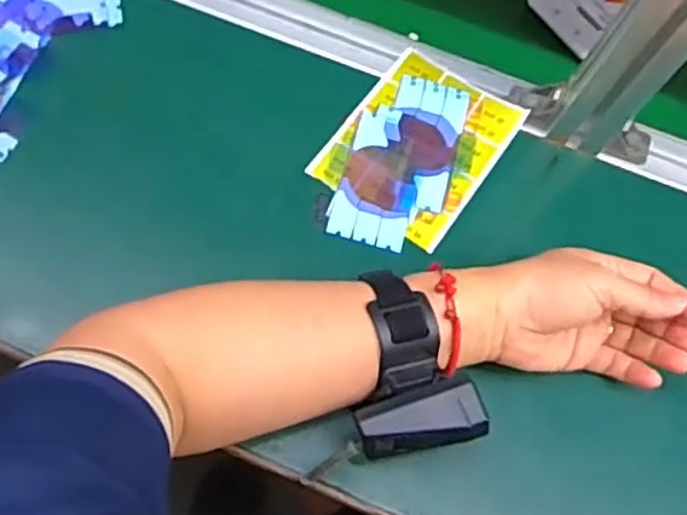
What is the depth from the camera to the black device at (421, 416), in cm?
40.3
